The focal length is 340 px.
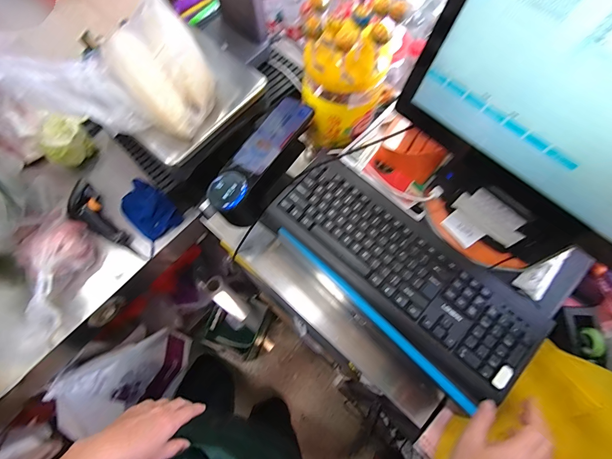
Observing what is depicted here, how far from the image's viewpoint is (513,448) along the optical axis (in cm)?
38.8

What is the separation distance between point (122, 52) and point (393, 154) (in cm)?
50.3

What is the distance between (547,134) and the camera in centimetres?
35.7

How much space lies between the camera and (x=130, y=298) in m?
0.727

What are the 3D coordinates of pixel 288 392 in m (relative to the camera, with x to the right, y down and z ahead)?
(-0.071, 0.648, 1.350)

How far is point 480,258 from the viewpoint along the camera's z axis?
1.813 ft

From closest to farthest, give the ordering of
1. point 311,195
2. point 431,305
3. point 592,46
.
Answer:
1. point 592,46
2. point 431,305
3. point 311,195

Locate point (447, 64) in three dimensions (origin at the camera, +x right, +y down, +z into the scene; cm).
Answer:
(15.5, -18.2, 38.4)

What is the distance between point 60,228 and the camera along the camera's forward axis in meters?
0.658

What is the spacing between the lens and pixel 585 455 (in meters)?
0.524

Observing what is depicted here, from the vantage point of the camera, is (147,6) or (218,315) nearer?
(147,6)

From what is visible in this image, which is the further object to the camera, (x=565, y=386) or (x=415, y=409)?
(x=415, y=409)

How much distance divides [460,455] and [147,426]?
1.228 feet

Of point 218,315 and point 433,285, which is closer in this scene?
point 433,285

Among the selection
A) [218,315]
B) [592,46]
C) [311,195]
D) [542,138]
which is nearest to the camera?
[592,46]

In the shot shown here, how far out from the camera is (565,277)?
563mm

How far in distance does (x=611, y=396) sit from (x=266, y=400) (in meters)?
1.074

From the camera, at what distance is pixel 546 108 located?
346 millimetres

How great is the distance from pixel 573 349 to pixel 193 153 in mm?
713

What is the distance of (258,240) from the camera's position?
26.83 inches

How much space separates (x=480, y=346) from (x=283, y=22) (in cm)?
91.0

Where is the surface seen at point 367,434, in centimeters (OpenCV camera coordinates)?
(22.9, 76.9, 128.4)

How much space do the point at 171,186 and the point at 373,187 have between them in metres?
0.383
